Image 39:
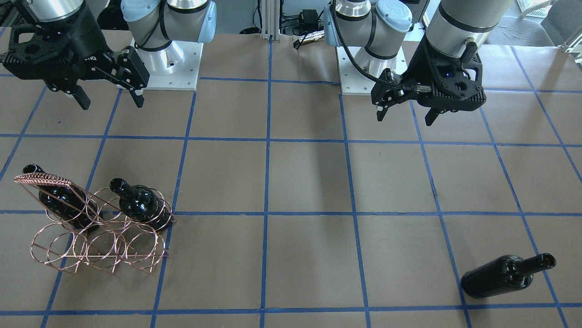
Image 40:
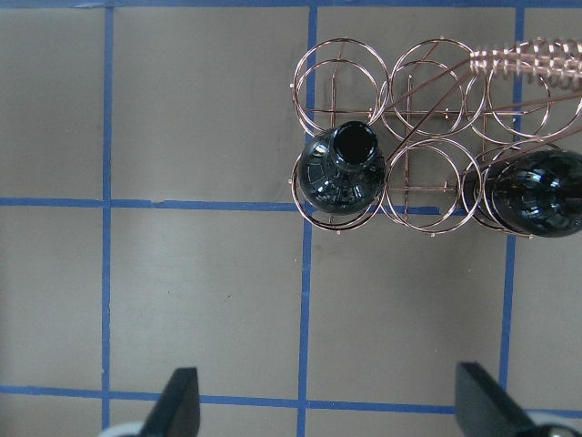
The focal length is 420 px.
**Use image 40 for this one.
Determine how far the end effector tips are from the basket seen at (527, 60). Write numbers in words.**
Fifteen centimetres.

